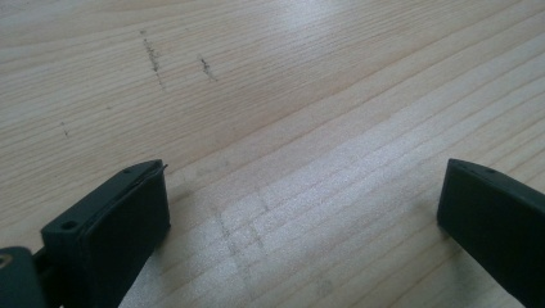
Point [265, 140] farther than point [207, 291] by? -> 2.4cm
